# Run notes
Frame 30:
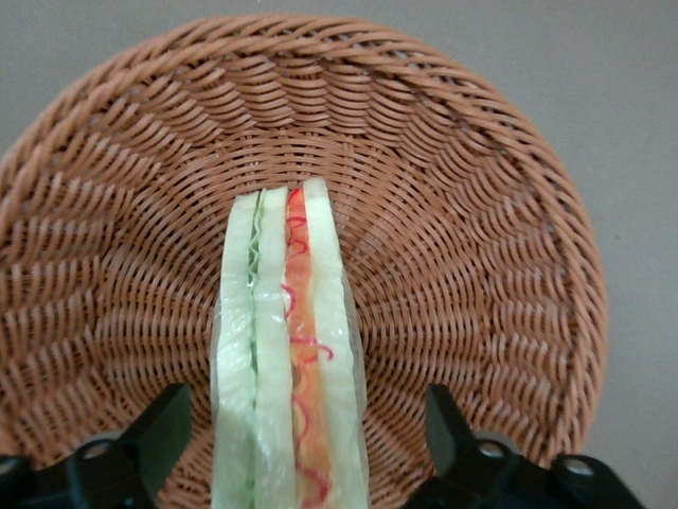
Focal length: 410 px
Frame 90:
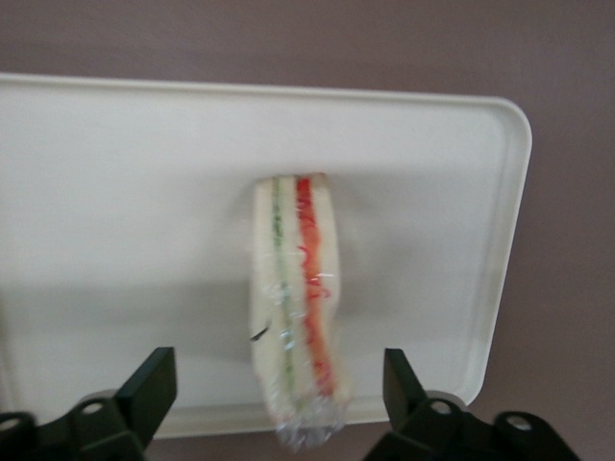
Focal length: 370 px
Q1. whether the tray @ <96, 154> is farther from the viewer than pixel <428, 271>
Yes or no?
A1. No

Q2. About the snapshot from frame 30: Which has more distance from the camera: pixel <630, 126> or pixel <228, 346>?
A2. pixel <630, 126>

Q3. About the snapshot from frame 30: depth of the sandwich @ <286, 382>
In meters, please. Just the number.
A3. 0.135

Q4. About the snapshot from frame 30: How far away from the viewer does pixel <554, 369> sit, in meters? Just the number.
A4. 0.201

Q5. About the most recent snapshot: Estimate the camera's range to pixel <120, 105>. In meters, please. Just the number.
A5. 0.228

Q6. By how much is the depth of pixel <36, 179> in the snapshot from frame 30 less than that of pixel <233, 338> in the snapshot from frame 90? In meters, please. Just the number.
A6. 0.111

